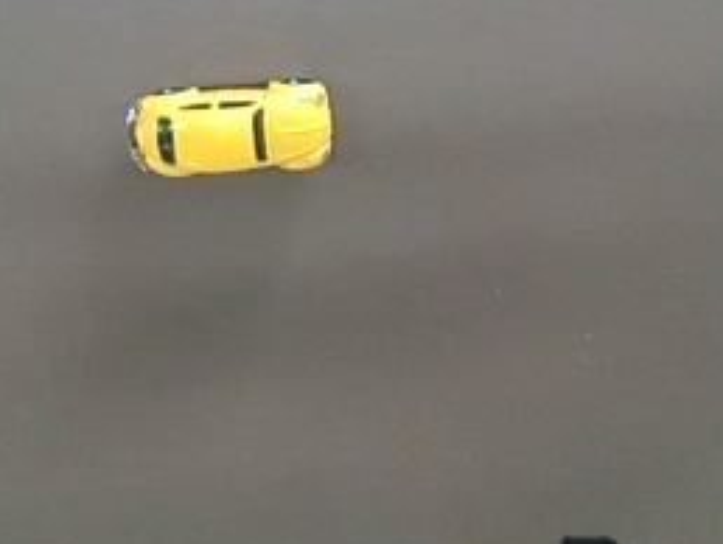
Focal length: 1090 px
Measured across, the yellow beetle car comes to 4.5 cm.
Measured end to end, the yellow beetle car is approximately 10.8 cm.
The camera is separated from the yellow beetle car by 57.3 cm.
